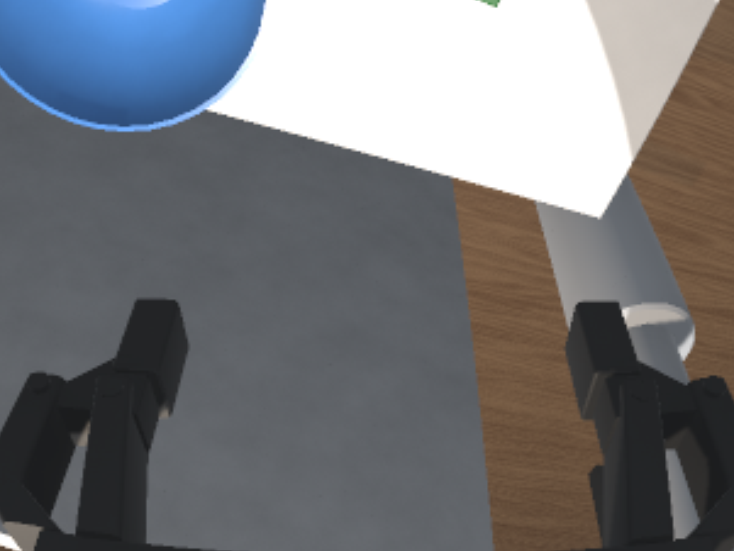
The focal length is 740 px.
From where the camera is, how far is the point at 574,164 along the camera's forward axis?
16.74 inches

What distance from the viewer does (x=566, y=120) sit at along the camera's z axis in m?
0.405

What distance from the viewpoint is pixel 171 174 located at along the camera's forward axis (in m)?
0.708

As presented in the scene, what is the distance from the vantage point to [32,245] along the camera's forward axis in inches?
22.84

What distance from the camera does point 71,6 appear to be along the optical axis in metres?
0.354

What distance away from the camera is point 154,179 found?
0.694 m
